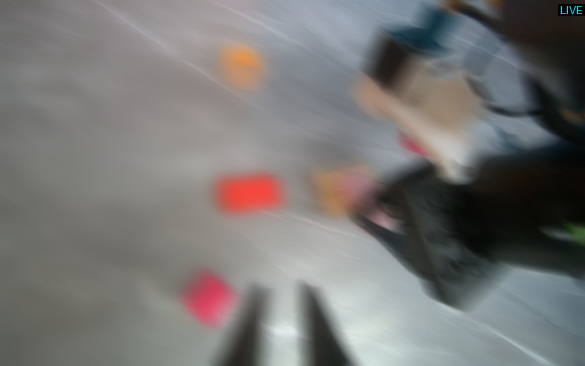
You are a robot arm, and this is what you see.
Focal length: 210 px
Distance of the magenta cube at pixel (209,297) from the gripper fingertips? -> roughly 11.6cm
